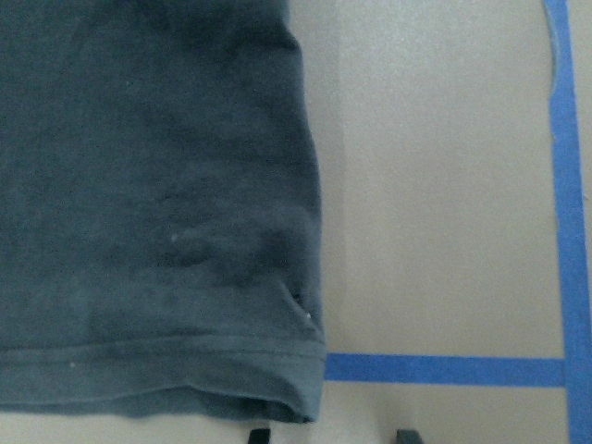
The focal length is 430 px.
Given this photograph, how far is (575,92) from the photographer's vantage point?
0.163 metres

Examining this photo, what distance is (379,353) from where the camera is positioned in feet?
0.513

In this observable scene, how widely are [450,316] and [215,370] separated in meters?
0.085

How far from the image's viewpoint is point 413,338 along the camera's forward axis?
0.512 feet

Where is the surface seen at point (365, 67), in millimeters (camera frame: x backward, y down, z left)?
(-172, -62, -28)

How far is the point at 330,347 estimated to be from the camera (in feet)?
0.519

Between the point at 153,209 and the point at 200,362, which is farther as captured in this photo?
the point at 153,209

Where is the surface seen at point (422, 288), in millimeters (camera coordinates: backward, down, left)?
(-158, 25, -46)

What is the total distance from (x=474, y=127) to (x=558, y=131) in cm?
3.1

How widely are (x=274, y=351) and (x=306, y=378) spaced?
13 mm

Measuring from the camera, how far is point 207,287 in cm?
15.9

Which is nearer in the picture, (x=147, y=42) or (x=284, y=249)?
(x=284, y=249)

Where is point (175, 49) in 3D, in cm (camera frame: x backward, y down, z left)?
(-17.6, -7.0, 5.0)

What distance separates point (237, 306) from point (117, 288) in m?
0.049

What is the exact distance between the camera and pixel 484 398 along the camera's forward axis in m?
0.151

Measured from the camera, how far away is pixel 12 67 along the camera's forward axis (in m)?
0.185

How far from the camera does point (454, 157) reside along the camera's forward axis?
164 millimetres

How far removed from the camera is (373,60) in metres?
0.172

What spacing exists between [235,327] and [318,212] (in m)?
0.051

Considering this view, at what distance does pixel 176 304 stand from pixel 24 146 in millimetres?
96

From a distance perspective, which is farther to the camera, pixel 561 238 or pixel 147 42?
pixel 147 42
